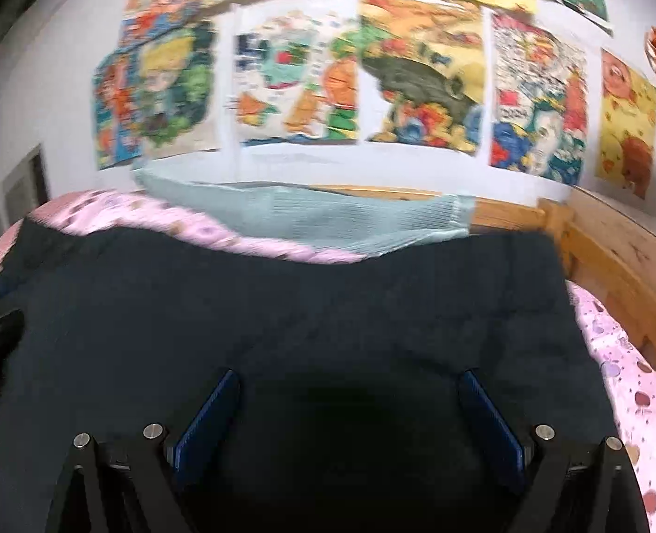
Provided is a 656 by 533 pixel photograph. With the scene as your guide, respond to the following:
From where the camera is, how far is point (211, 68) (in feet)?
1.657

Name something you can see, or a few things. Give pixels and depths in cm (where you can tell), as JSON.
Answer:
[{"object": "pink spotted sheet", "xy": [648, 397]}, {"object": "pale teal ribbed garment", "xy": [322, 214], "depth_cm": 48.3}]

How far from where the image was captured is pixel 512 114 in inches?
17.56

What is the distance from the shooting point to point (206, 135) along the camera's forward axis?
58.4cm

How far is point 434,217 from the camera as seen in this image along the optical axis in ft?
1.489

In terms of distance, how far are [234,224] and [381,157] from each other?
316mm

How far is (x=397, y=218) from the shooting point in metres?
0.462

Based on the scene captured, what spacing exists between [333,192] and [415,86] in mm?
277

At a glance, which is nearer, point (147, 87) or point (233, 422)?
point (233, 422)

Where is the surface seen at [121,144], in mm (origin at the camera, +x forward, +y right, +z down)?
(617, -596, -364)

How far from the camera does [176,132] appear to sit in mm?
587

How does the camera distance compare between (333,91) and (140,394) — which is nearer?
(140,394)

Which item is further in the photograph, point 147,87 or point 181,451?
point 147,87

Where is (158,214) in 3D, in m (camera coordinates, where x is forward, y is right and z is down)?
(0.352, -0.239, -0.078)

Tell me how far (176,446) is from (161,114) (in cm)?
77.3

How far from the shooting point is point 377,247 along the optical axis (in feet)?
1.343

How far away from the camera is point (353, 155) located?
22.11 inches

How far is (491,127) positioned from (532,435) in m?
0.603
